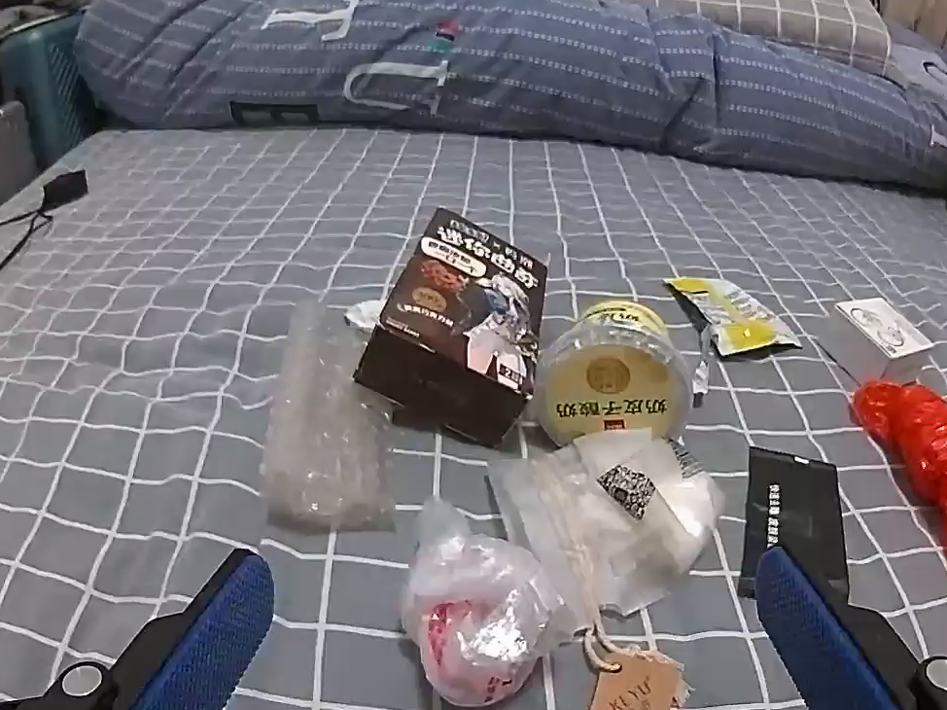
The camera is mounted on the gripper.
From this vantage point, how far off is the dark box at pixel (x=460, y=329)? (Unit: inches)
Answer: 12.7in
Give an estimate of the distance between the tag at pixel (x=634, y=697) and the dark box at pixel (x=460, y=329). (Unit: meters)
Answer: 0.205m
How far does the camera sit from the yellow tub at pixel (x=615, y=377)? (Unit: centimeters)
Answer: 31.6cm
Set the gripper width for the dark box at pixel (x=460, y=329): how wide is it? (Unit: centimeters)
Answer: 9.1cm
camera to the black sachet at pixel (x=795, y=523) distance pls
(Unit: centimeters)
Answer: 30.4cm
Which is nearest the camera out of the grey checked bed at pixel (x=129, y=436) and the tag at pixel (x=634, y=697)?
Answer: the tag
